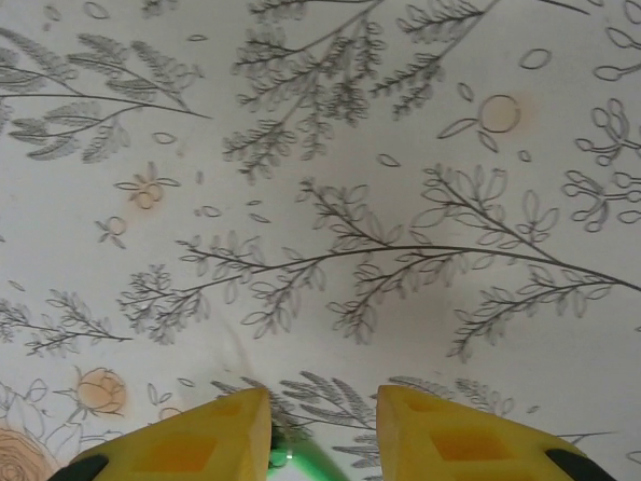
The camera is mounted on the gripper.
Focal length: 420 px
How far does the green-headed key at pixel (318, 476) lie from the point of view of this shot?
Options: 12 centimeters | 6 centimeters | 3 centimeters
=> 12 centimeters
Estimate how far from the lens the spot at (21, 420) is.
Options: 21 centimeters | 15 centimeters
=> 15 centimeters
How far does the camera sit from the spot at (200, 24)?
Options: 11 centimeters | 6 centimeters | 21 centimeters | 40 centimeters
=> 11 centimeters
